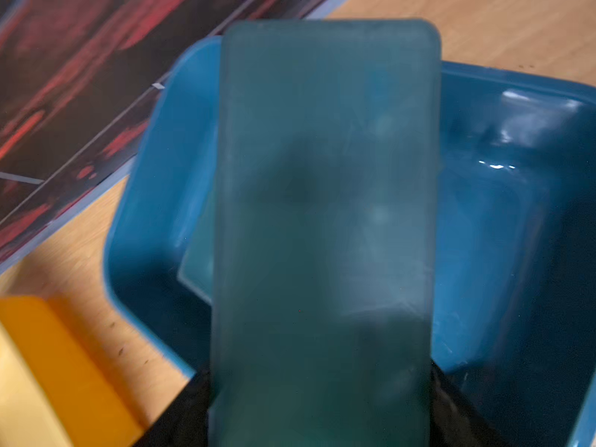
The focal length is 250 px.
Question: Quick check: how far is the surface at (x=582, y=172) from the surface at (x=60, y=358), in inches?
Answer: about 20.2 in

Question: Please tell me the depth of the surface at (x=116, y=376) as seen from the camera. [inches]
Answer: about 12.5 in

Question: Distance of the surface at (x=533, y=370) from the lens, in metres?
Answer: about 0.143 m

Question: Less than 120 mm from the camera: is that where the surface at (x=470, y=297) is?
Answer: no

